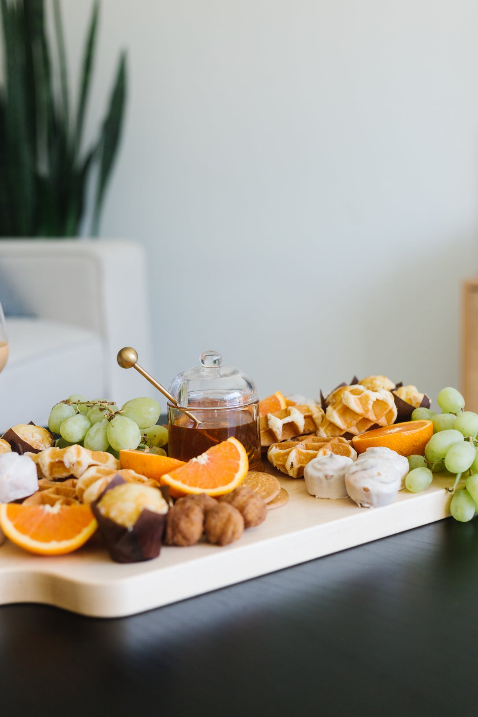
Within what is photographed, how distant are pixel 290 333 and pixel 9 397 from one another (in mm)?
1295

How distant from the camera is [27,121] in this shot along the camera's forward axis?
2.73 m

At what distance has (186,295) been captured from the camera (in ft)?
9.84

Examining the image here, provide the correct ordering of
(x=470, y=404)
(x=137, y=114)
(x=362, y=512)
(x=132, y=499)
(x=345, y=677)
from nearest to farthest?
(x=345, y=677) → (x=132, y=499) → (x=362, y=512) → (x=470, y=404) → (x=137, y=114)

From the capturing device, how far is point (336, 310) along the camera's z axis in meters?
2.66

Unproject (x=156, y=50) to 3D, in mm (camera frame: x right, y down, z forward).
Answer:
(-342, -1276, 2842)

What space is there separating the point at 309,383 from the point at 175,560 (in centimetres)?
223

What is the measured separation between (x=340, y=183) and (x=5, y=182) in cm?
131

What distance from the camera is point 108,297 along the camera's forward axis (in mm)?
2182

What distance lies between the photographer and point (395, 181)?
2451mm

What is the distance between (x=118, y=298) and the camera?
2230 millimetres

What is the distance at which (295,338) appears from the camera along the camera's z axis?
9.14ft

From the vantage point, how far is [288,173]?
2.67 meters

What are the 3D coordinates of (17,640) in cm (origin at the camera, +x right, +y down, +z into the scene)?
(-18, 23, 55)

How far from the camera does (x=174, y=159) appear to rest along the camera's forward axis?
2910 mm

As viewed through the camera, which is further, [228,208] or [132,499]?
[228,208]

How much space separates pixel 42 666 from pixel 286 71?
2.48 meters

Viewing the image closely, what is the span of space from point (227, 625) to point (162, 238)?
2592mm

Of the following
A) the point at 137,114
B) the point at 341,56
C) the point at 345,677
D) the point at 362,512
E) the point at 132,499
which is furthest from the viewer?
the point at 137,114

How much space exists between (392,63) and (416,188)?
434 millimetres

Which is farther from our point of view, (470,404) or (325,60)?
(325,60)

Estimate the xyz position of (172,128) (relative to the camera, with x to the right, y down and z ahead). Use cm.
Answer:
(-28, -97, 289)

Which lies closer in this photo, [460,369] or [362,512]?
[362,512]
